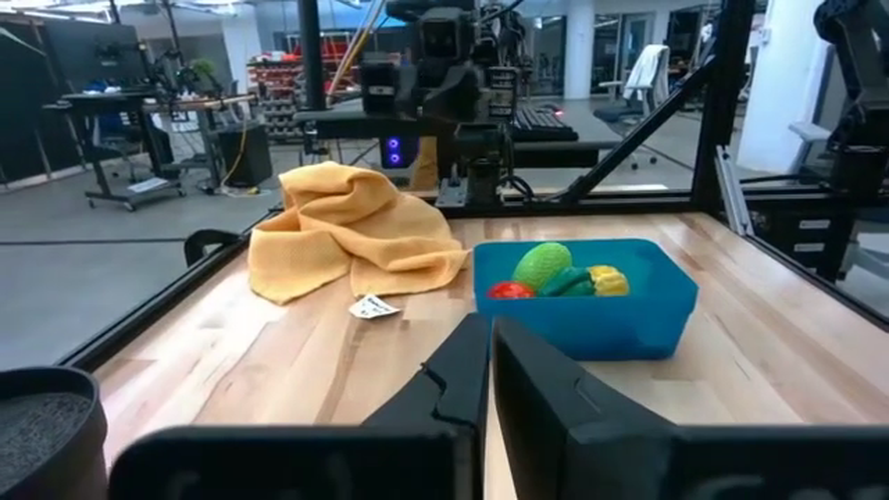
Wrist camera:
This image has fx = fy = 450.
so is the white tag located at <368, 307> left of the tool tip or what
Yes

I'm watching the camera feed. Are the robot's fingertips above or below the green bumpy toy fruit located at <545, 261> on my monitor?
Below

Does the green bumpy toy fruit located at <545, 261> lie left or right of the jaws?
Right

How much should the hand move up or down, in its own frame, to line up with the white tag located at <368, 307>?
175 mm down

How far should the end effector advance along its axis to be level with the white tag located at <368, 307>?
363 mm

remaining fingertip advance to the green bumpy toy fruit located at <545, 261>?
331 mm

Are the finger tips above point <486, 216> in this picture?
No

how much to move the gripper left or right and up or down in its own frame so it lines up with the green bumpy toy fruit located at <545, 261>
87 mm to the right / 107 mm down

